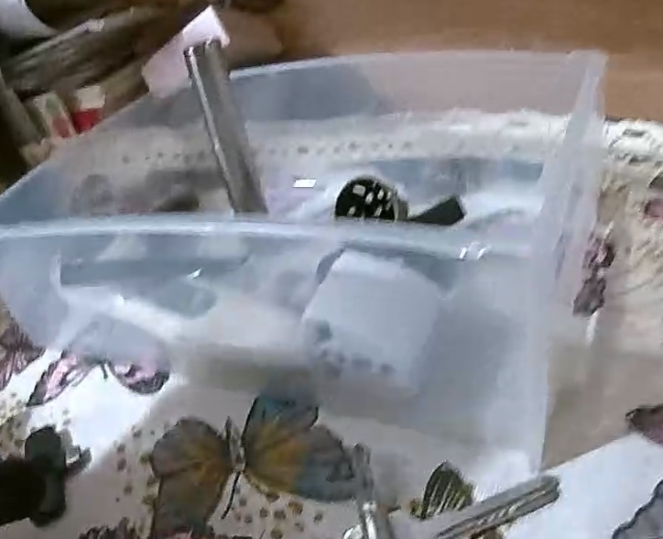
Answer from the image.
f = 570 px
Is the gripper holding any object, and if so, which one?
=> The gripper does not appear to be holding any object.
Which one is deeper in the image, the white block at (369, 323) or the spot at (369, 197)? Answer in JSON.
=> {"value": "spot at (369, 197)"}
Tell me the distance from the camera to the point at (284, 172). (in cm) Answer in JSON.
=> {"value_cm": 34.6}
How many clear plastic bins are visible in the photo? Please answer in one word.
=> One
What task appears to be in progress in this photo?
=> Sorting items in a bin
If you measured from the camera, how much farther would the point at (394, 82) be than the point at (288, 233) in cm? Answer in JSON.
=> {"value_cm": 14.0}
